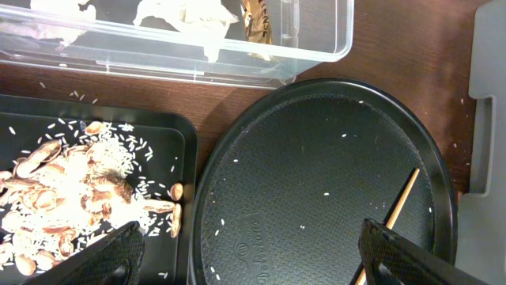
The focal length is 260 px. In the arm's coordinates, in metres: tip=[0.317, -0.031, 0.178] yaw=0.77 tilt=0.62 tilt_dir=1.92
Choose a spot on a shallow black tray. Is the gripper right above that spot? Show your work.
Shallow black tray: pixel (285, 158)
Spot straight below the gripper: (203, 192)
Offset right in the image ≈ 0.097 m
Offset up in the image ≈ 0.037 m
Image right, in the arm's axes = (cos(yaw), sin(yaw)) = (cos(0.77), sin(0.77)) = (0.718, 0.696)
Image up, in the arm's axes = (-sin(yaw), cos(yaw)) = (-0.696, 0.718)
Move = offset right × image right + offset up × image up = 0.097 × (0.718, 0.696) + 0.037 × (-0.696, 0.718) = (0.044, 0.094) m
Goal = tip + move = (0.317, -0.031) + (0.044, 0.094) = (0.361, 0.063) m
Length of the move = √(0.044² + 0.094²) = 0.104 m
Lined up (within 0.02 m)? 0.104 ≥ 0.02, so no
